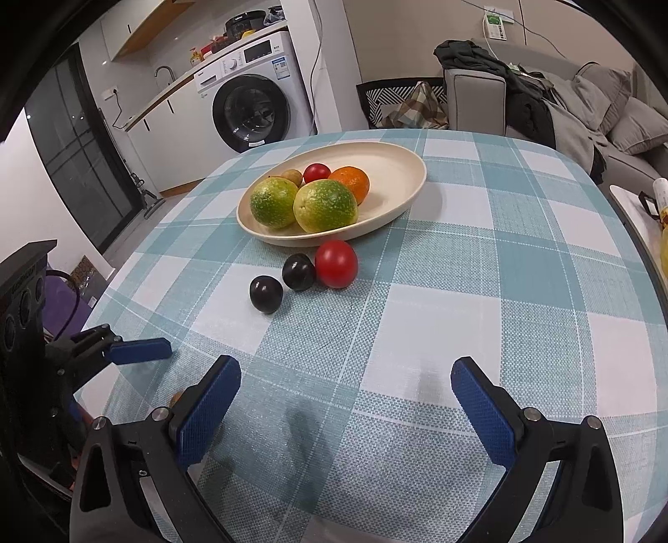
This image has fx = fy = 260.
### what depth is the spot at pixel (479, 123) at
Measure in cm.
About 68.5 centimetres.

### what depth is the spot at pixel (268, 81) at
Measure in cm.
About 86.7 centimetres.

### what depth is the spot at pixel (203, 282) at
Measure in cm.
About 22.4 centimetres.

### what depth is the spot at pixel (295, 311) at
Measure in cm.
About 17.8 centimetres.

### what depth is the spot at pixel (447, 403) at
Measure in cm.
About 11.8 centimetres.

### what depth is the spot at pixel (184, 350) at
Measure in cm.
About 17.5 centimetres.

